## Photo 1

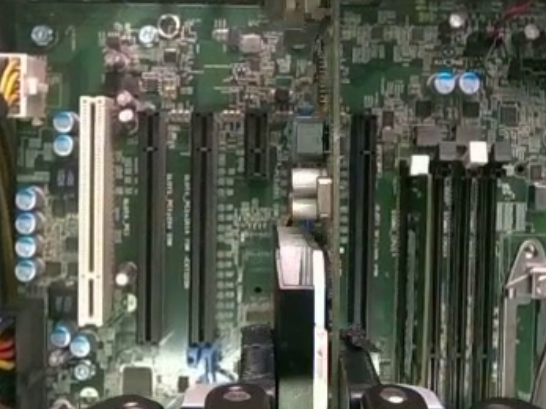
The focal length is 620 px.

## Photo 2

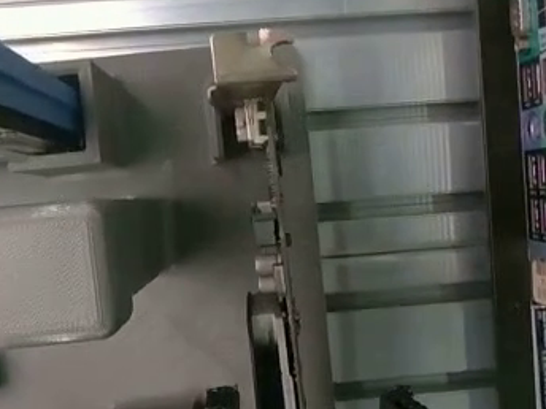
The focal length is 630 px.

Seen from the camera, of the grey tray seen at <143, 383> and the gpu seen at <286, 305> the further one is the grey tray.
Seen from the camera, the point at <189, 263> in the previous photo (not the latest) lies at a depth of 246 millimeters.
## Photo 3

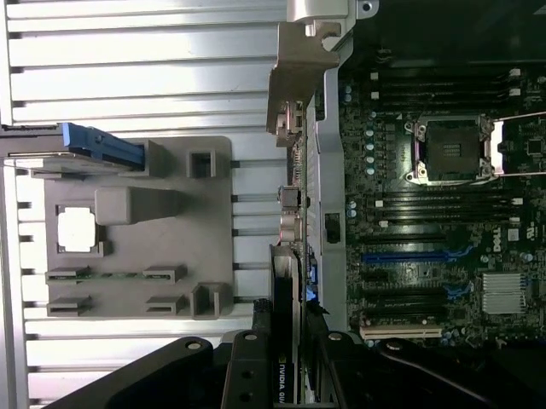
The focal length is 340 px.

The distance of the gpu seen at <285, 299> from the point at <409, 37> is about 270 millimeters.
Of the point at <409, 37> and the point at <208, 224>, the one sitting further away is the point at <208, 224>.
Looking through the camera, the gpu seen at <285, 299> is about 138 millimeters away.
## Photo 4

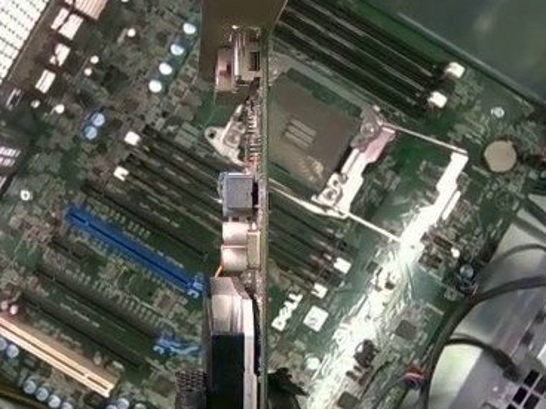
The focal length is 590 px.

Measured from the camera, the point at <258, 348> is 136 millimeters away.
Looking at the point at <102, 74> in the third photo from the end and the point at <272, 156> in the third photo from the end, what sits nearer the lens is the point at <272, 156> in the third photo from the end.
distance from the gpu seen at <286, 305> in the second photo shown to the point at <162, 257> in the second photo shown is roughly 74 millimeters
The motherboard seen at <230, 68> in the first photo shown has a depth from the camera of 239 millimeters.
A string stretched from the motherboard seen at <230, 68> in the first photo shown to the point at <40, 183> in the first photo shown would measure 87 millimeters.
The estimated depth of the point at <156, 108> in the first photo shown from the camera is 240 millimeters.
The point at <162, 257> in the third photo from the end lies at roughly 246 millimeters from the camera.
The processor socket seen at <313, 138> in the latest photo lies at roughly 369 millimeters from the camera.
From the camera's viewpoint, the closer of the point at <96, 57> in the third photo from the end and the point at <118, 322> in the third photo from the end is the point at <118, 322> in the third photo from the end.
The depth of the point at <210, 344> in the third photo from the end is 267 millimeters.
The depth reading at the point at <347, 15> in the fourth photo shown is 368 millimeters.
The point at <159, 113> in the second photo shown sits 265 millimeters from the camera.
